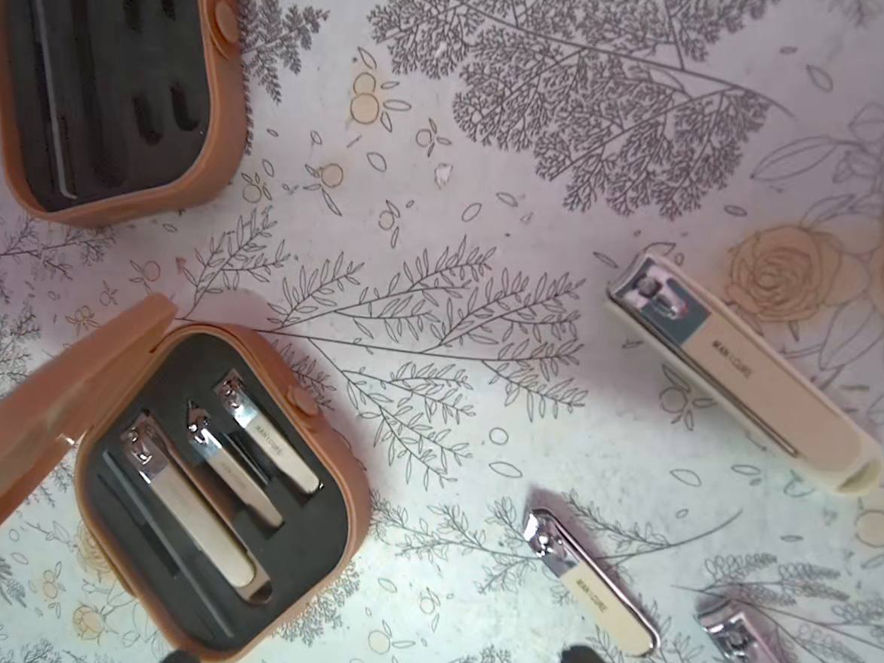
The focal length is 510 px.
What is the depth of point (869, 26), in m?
0.141
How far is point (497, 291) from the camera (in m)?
0.176
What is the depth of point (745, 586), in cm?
16.2
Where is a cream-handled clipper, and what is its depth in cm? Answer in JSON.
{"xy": [730, 627], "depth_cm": 15.6}
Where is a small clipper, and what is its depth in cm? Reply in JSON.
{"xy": [685, 322], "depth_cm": 14.7}
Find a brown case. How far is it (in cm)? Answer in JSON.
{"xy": [201, 180], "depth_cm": 19.0}
